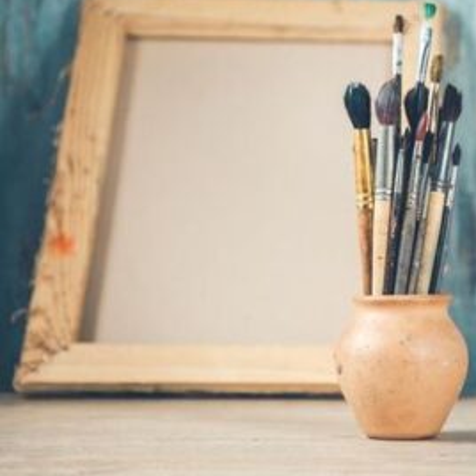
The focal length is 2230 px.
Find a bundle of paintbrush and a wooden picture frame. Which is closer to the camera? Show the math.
Bundle of paintbrush: pixel (405, 171), depth ≈ 153.4 cm
Wooden picture frame: pixel (89, 174), depth ≈ 184.4 cm
Comparison: 153.4 < 184.4
Closer: bundle of paintbrush
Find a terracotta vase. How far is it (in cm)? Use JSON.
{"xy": [402, 364], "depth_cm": 148.0}
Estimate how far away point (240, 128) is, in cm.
188.3
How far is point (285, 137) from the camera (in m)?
1.882
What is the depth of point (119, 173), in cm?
186.9
